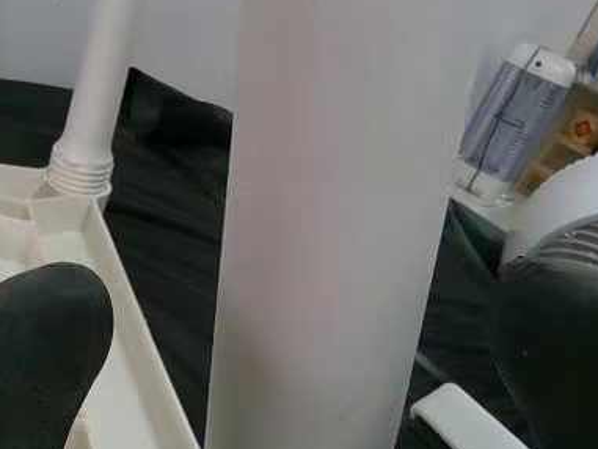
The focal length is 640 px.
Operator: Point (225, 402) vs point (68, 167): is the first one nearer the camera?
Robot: yep
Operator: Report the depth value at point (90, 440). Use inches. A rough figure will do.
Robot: 12
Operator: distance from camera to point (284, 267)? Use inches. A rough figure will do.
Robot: 4
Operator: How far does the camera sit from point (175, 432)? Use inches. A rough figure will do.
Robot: 13
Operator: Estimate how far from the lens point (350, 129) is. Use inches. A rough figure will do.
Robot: 3
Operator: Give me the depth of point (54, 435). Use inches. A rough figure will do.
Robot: 3
